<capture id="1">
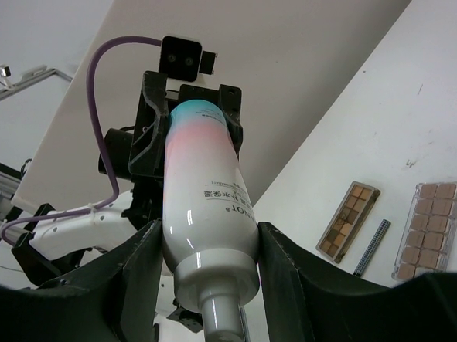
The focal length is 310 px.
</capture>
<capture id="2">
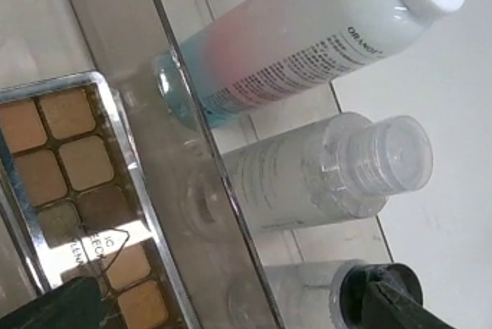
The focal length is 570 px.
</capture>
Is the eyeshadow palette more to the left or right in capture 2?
left

